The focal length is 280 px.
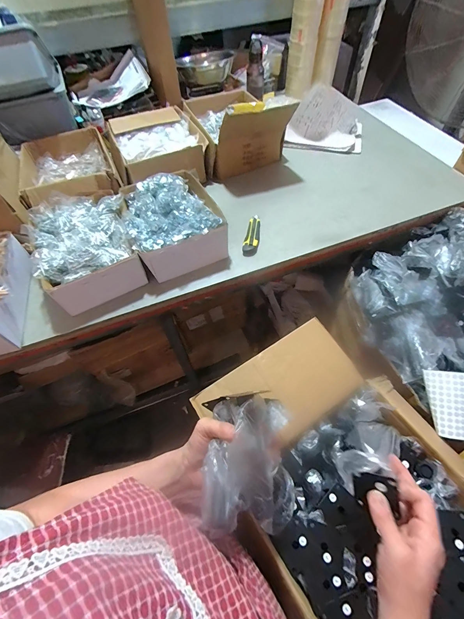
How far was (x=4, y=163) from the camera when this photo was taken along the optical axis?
0.71m

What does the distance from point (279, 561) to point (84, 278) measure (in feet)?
2.07

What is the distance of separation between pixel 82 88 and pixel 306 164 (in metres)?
0.88

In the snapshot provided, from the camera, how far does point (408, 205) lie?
86.6 centimetres

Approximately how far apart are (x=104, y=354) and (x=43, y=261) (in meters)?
0.46

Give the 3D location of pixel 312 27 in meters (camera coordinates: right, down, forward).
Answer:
(0.303, -1.068, 1.065)

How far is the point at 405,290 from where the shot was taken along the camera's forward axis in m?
0.71

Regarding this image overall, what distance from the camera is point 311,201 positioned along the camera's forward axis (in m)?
0.92

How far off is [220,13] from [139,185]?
2.567 feet

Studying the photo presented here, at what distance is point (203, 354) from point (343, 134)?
1.04 meters

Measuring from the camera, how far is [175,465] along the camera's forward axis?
0.39m

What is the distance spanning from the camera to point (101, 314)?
682 millimetres

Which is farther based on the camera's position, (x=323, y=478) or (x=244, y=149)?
(x=244, y=149)

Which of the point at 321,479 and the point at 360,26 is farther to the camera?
the point at 360,26

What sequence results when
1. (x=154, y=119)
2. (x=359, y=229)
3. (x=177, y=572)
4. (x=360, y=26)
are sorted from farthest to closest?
(x=360, y=26) → (x=154, y=119) → (x=359, y=229) → (x=177, y=572)

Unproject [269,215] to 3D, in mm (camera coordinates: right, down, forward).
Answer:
(116, -288, 865)

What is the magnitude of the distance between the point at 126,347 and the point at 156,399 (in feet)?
1.11

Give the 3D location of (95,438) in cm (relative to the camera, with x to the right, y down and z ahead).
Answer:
(-58.4, 54.9, 120.2)

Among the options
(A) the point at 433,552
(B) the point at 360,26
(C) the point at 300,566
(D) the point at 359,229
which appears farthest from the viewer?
(B) the point at 360,26

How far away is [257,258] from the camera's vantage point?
75.8 cm

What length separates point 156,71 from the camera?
3.342 ft

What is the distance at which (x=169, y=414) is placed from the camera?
125.7cm
